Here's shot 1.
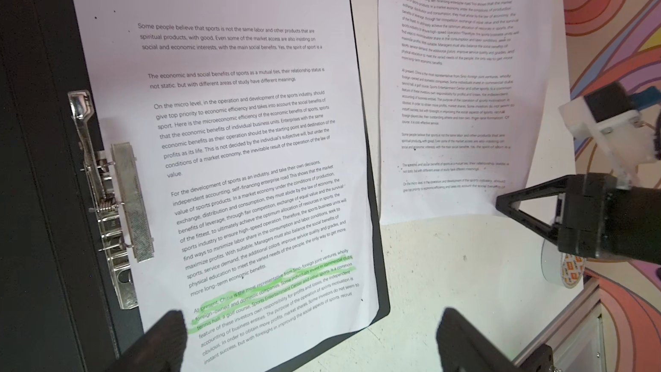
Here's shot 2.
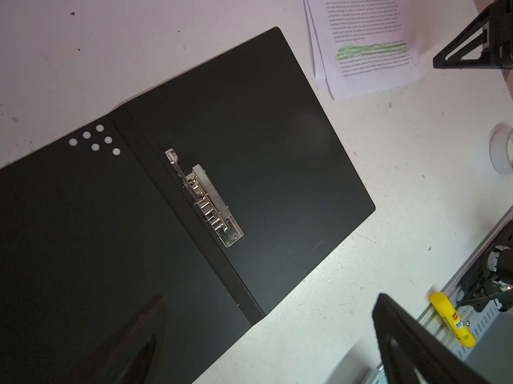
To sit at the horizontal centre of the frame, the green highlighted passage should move left.
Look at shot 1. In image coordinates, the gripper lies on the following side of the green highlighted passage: right.
